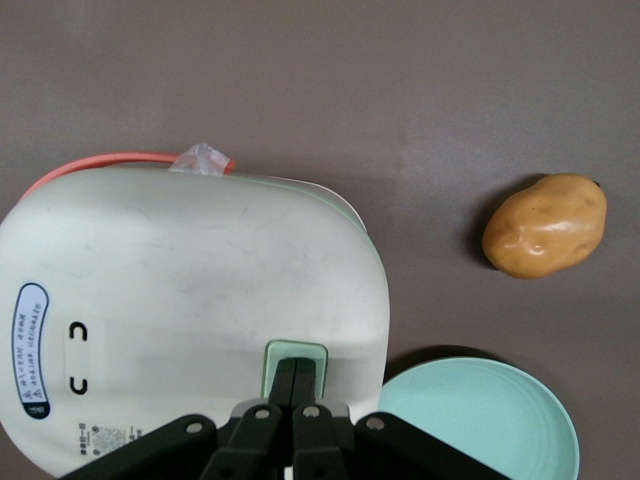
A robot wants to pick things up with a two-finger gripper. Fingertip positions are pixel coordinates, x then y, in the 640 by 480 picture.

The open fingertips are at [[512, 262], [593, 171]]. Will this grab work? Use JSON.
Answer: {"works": false, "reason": "finger_hits_object"}

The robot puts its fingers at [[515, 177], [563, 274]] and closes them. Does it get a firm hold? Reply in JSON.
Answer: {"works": true}

